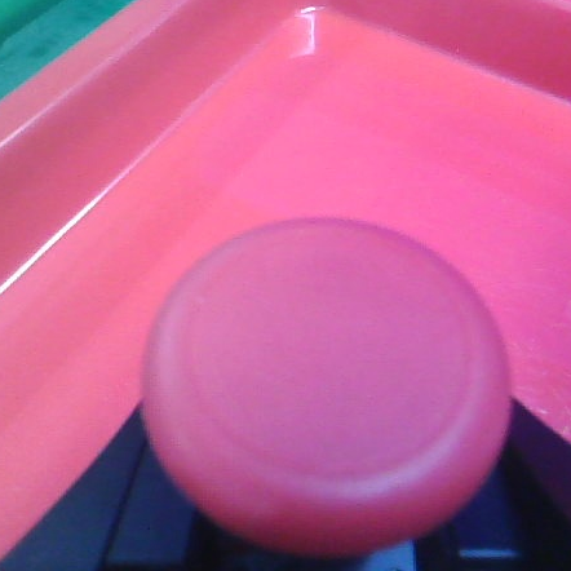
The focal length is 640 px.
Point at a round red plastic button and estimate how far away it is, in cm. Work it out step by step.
Location: (326, 377)
Edge pixels: (142, 387), (509, 387)
Size in pixels = 509 - 142 = 367 px
True size ≈ 4.1 cm
Distance = focal length × true size / size in pixels = 640 × 4.1 / 367 = 7.1 cm
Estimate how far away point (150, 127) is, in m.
0.20
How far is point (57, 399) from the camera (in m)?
0.16
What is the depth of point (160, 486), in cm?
7.8
